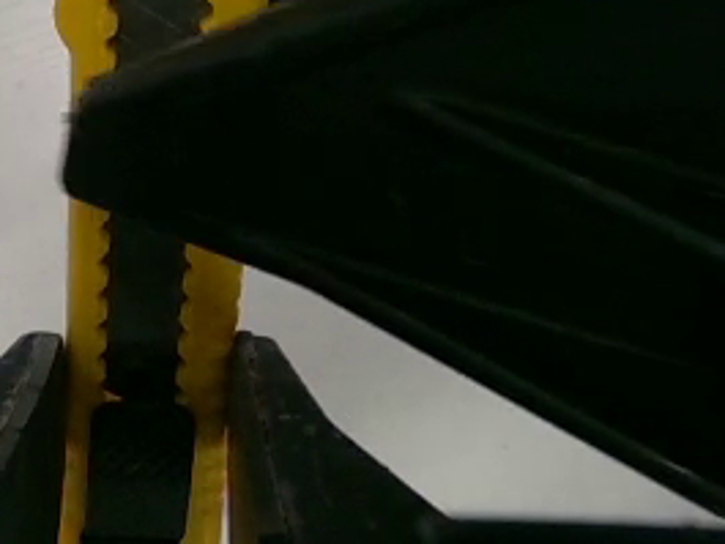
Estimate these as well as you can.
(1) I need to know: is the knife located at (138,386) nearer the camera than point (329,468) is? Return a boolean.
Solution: false
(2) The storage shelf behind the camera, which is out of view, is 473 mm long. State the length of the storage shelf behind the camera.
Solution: The storage shelf behind the camera is 473 mm long.
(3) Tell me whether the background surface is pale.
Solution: Yes, the background surface is pale.
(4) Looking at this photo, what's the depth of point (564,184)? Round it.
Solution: 10 centimetres
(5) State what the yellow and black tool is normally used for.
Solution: Cutting materials such as cardboard or paper.
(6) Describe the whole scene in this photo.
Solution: A yellow and black utility knife is held upright between two dark gripper fingers at the bottom left. A large, dark, tapered object reaches in from the right and crosses in front of the knife. The background is a plain, pale surface.
